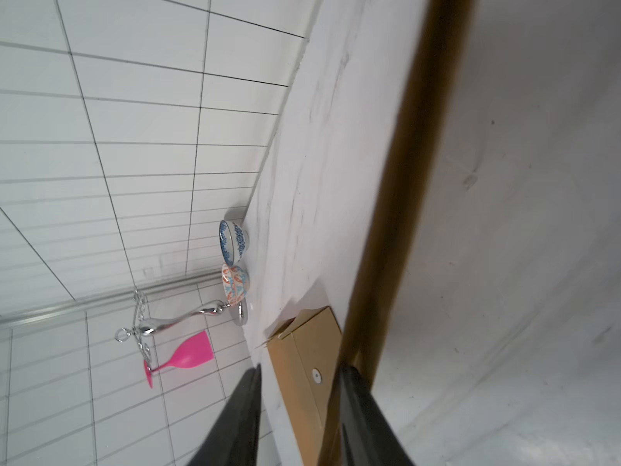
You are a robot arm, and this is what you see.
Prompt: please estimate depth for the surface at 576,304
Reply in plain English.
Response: Roughly 0.189 m.

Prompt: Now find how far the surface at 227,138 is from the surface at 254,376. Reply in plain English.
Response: 0.482 m

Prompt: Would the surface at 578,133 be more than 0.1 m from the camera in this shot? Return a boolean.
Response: True

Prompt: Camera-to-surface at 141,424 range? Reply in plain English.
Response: The camera is 0.711 m from the surface at 141,424.

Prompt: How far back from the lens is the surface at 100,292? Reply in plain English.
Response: That's 0.780 m.

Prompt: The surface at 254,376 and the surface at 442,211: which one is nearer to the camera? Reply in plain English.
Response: I'd say the surface at 254,376.

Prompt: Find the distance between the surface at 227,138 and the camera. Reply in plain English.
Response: Around 0.494 m.

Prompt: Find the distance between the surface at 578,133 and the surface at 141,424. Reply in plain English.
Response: Best guess: 1.013 m.

